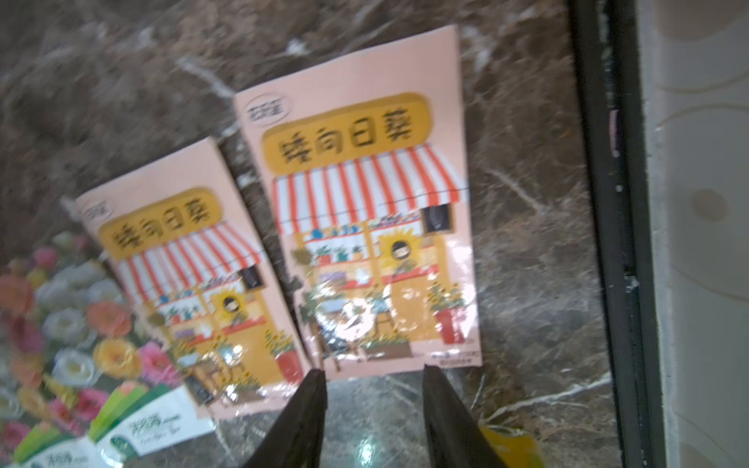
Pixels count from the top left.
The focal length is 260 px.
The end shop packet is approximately 4.3 inches in width.
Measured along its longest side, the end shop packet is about 7.0 inches.
